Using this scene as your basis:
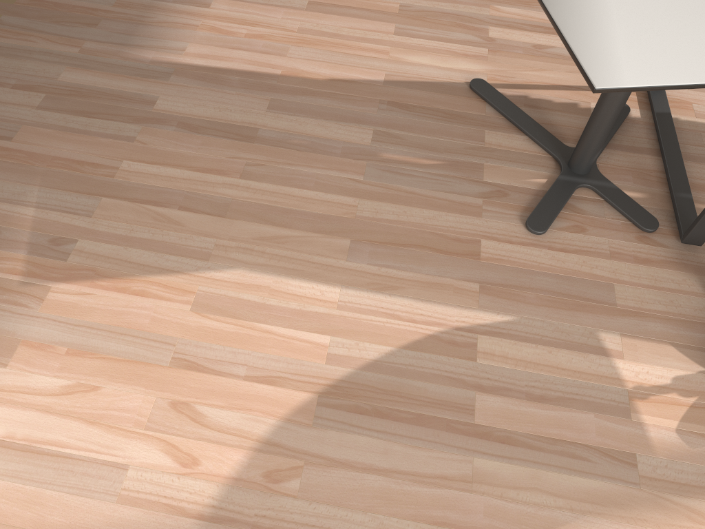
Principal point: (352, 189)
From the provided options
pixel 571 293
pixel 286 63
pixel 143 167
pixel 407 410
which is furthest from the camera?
pixel 286 63

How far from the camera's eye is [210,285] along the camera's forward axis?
181 centimetres

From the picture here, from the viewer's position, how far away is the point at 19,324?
1.70 meters

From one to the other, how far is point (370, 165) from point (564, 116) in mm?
825

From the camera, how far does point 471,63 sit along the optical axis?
8.36 feet

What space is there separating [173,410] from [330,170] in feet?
3.05

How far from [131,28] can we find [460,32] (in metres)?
1.42

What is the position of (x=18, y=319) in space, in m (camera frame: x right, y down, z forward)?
(-0.94, 0.37, 1.70)

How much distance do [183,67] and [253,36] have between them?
0.34 m

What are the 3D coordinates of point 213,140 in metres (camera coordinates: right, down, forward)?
(-0.50, -0.18, 2.19)

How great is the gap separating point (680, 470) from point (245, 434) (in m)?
1.11

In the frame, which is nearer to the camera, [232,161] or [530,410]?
[530,410]

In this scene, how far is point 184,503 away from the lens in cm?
143

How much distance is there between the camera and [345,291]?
1.82 meters

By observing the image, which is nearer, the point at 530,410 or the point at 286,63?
the point at 530,410

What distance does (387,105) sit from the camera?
7.73ft

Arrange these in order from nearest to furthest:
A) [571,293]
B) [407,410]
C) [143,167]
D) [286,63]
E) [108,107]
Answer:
1. [407,410]
2. [571,293]
3. [143,167]
4. [108,107]
5. [286,63]

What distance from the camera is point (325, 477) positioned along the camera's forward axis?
1.48 m

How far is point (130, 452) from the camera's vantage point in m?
1.50

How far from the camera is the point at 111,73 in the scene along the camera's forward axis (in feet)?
7.85

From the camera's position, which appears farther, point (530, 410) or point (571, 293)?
point (571, 293)

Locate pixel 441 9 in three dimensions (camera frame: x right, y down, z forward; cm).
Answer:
(41, -83, 279)

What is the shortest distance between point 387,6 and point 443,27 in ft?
0.93
